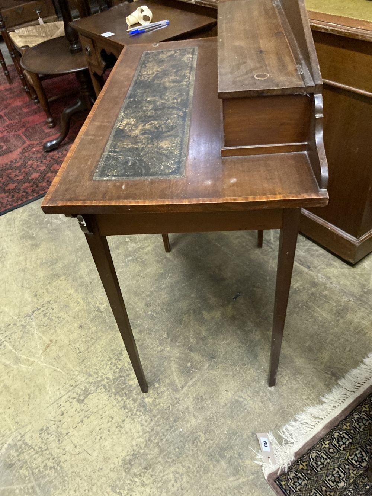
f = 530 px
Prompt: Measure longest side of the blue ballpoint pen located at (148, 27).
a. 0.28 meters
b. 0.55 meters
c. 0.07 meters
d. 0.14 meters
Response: d

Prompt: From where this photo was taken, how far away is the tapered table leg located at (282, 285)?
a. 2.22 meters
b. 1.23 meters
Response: b

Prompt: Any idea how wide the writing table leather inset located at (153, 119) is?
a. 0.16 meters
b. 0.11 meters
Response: a

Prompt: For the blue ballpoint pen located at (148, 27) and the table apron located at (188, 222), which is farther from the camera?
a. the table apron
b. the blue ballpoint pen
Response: b

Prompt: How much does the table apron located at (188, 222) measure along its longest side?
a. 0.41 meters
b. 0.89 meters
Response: a

